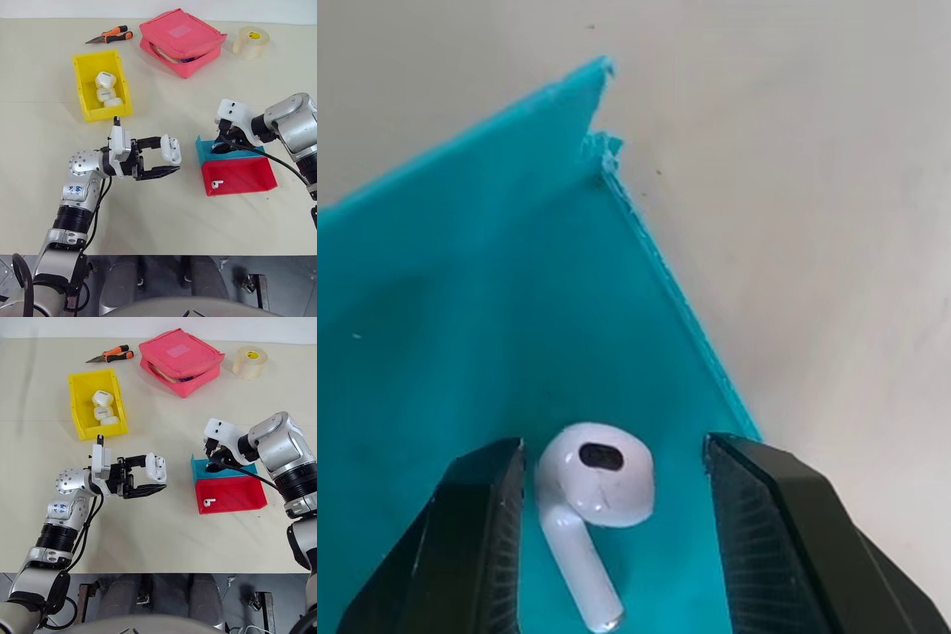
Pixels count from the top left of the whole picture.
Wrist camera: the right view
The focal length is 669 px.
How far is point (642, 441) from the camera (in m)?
0.107
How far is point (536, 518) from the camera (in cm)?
10.5
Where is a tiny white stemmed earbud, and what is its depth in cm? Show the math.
Pixel: (595, 498)
Opposite edges: (594, 422), (594, 633)
Apparent size = 633 − 422 = 211 px
True size ≈ 3.2 cm
Depth = focal length × true size ÷ apparent size = 669 × 3.2 ÷ 211 = 10.1 cm
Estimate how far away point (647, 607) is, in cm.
10.6
